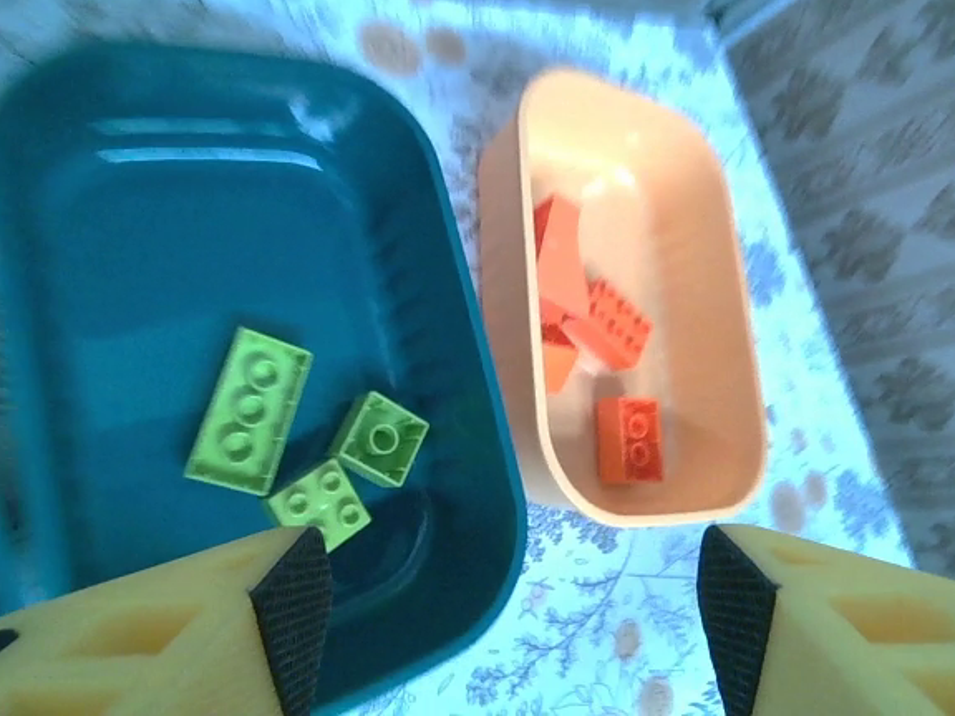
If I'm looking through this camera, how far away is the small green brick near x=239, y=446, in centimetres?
~26.3 cm.

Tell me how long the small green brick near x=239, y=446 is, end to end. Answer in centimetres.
~6.4 cm.

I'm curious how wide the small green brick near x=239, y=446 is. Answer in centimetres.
~3.3 cm.

